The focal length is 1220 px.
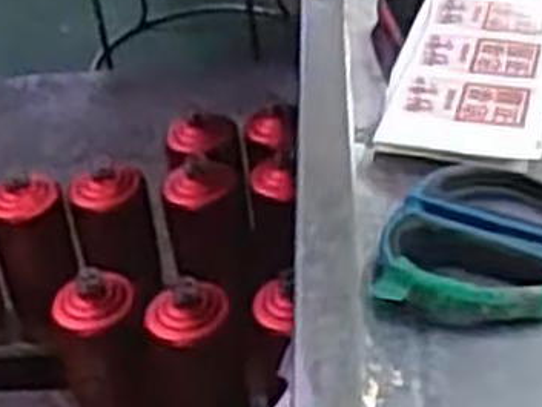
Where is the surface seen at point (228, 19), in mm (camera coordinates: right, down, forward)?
(-77, -331, 2182)

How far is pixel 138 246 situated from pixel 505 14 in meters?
0.748

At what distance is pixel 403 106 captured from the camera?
1.886ft

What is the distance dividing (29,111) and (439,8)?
119.9cm

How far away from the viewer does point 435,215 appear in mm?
499

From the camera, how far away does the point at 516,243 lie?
487 mm

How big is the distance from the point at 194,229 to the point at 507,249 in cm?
86.2

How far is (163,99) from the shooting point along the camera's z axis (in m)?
1.637

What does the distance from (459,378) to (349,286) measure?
6.0 centimetres

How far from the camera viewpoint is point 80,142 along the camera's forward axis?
173.6 centimetres

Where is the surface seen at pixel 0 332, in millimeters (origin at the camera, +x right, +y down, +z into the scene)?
(-296, 140, 1381)

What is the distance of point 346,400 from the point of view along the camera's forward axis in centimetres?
43.2

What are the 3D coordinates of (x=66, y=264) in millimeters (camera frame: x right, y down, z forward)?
(-219, 65, 1344)

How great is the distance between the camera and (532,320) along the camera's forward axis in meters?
0.460

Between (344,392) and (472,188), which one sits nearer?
(344,392)

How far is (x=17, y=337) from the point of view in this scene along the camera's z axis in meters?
1.376

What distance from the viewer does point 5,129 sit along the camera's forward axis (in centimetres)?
170.7

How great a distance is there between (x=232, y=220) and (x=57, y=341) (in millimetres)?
242

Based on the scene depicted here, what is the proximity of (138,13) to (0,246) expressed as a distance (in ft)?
2.885
